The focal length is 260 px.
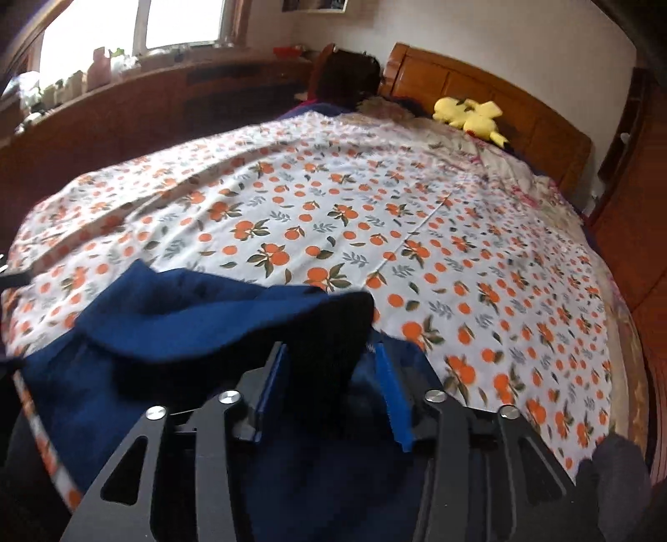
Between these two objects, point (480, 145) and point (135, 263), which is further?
point (480, 145)

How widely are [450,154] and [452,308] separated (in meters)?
0.90

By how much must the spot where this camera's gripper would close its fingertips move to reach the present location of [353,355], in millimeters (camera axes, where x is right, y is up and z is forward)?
(12, -14, 48)

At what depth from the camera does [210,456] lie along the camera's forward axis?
0.05 m

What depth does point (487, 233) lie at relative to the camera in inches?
19.55

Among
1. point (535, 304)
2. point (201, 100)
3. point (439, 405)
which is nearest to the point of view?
point (439, 405)

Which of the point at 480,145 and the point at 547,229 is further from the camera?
the point at 480,145

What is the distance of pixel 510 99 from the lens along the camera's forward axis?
1.00 m

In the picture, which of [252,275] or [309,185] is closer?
[252,275]

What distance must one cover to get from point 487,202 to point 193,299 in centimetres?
74.7

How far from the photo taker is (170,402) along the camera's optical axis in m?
0.15

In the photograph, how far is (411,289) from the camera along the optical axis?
0.34 m

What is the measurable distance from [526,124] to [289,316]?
5.968ft

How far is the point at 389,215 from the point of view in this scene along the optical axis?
456 millimetres

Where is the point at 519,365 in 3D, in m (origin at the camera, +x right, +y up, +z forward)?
(0.257, -0.114, 0.274)

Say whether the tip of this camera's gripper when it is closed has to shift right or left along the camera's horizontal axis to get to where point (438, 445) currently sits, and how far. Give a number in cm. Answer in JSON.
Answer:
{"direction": "right", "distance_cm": 2.5}

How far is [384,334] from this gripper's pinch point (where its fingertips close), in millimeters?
158

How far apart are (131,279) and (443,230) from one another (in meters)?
0.51

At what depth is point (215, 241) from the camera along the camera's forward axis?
1.087 feet

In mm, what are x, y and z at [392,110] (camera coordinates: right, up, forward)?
(333, 982, 1184)

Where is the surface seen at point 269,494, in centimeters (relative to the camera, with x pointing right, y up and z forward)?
(-3.9, -12.8, 11.3)

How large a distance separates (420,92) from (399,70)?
0.23m

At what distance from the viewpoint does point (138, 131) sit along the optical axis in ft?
2.35

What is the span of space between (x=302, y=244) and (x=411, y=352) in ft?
0.68

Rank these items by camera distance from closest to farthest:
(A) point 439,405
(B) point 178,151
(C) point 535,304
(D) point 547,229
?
(A) point 439,405 → (C) point 535,304 → (B) point 178,151 → (D) point 547,229

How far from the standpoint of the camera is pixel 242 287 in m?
0.27

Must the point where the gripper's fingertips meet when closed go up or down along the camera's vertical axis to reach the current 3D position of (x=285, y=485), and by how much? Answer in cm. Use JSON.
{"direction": "down", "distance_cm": 8.8}
